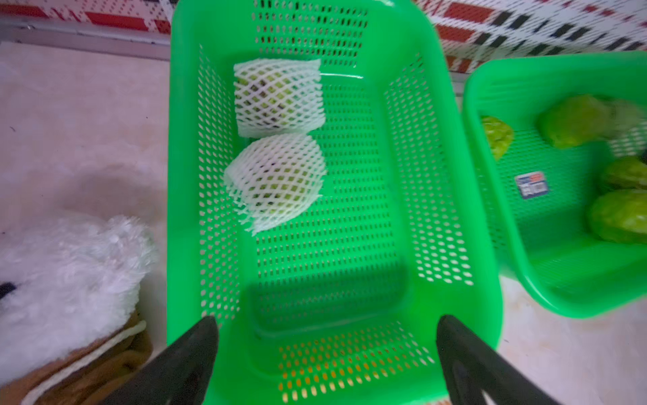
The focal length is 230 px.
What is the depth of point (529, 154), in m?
0.361
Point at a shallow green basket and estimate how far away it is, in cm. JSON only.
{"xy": [327, 296], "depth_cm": 26.5}
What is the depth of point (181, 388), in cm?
7.7
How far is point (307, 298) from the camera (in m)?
0.260
